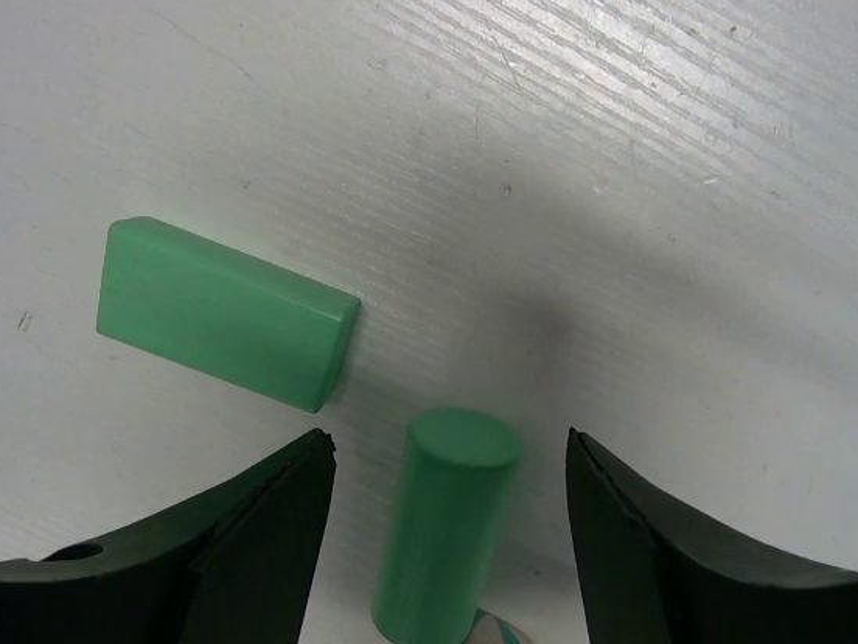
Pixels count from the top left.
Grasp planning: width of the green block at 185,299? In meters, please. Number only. 0.031
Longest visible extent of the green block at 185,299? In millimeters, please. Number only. 60
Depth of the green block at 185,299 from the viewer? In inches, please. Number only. 5.8
